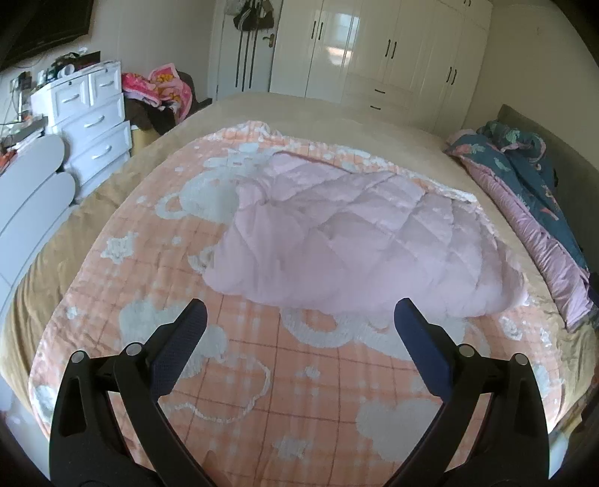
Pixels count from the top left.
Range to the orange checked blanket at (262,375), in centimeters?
22.0
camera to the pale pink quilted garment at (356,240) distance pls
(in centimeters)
25.2
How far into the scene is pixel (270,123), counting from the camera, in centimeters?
81.3
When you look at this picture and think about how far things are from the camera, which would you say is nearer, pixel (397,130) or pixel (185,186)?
pixel (185,186)
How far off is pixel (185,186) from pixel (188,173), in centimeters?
5.3
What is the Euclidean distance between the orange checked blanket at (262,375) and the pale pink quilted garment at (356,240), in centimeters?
18.4
